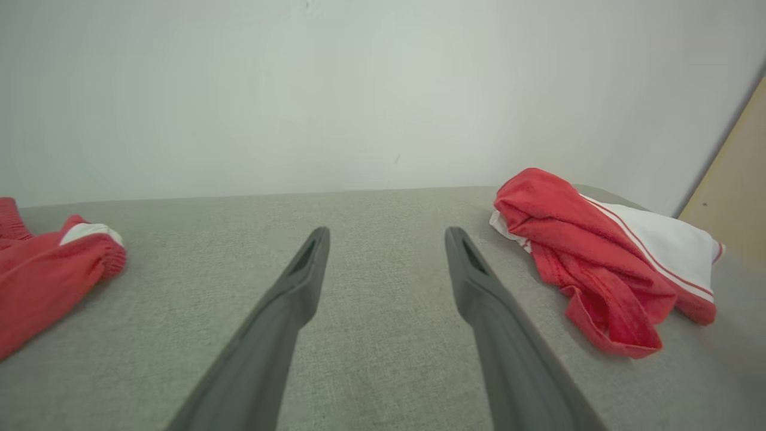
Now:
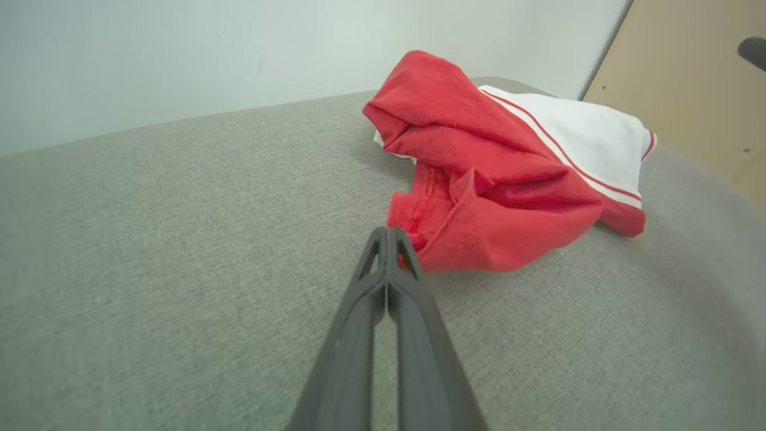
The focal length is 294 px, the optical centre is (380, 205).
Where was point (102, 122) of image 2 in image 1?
[287, 182]
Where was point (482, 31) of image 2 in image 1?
[575, 145]
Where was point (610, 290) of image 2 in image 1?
[680, 366]
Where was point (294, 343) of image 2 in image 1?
[453, 335]
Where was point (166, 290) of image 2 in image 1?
[379, 289]
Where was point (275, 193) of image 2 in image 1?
[427, 248]
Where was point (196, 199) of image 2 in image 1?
[382, 243]
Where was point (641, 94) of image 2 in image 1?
[748, 216]
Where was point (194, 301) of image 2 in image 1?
[395, 298]
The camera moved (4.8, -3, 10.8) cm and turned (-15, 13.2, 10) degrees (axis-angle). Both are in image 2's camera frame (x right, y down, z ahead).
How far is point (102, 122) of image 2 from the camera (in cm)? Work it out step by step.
Same point in image 1: (287, 182)
Lens distortion: too large to triangulate
Estimated depth ≈ 36.3 cm
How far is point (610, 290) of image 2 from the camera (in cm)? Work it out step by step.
Same point in image 1: (680, 366)
Lens distortion: too large to triangulate
Estimated depth ≈ 18.1 cm
